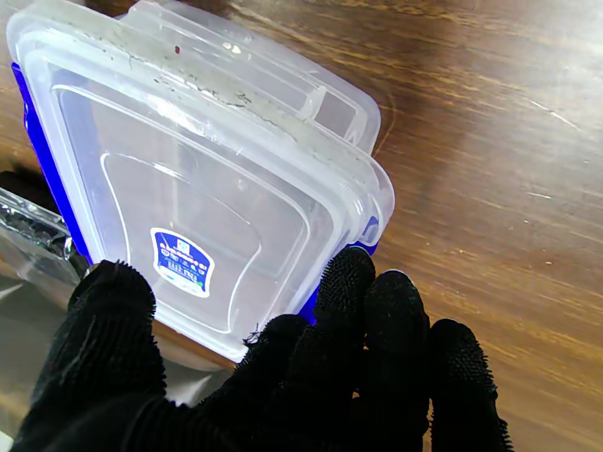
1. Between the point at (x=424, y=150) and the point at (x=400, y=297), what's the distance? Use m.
approx 0.091 m
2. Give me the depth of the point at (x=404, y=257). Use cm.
It's 21.4 cm away.
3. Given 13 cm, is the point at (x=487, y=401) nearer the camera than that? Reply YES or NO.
YES.
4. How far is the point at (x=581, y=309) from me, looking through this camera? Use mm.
It's 191 mm away.
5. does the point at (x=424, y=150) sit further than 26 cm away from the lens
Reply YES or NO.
NO.
